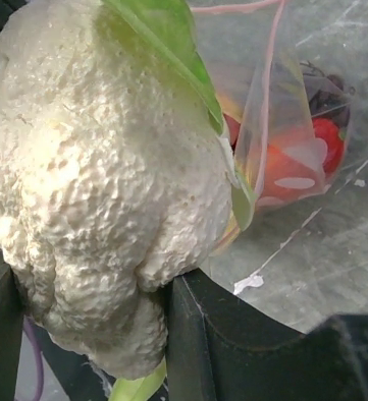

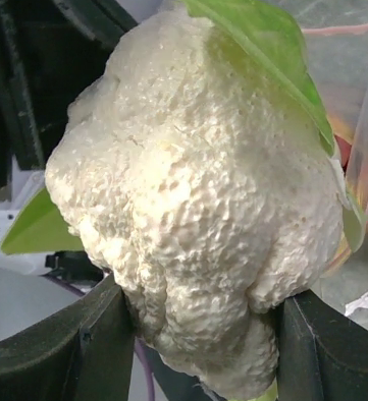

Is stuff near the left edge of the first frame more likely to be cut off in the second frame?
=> no
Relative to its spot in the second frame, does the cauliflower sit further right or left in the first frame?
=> left
